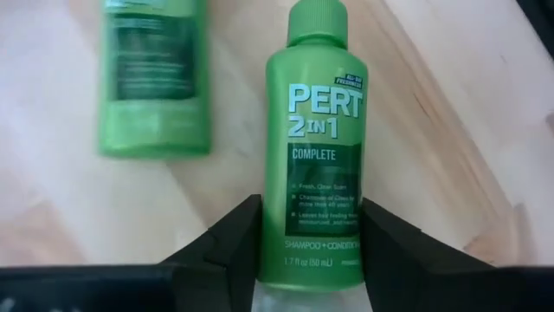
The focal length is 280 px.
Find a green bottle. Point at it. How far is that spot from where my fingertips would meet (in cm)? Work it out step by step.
Where the fingertips would meet: at (305, 207), depth: about 11.0 cm
Green bottle: at (316, 82), depth: about 8.6 cm
Forward = object depth - fingertip depth = 8.6 - 11.0 = -2.4 cm
Right of the fingertips: about 0.1 cm
Down from the fingertips: about -4.2 cm
Distance = sqrt(forward^2 + right^2 + down^2) = sqrt((-2.4)^2 + 0.1^2 + (-4.2)^2) = 4.8 cm
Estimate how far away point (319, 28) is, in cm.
9.1
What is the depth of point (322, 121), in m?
0.09
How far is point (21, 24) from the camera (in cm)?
11.0
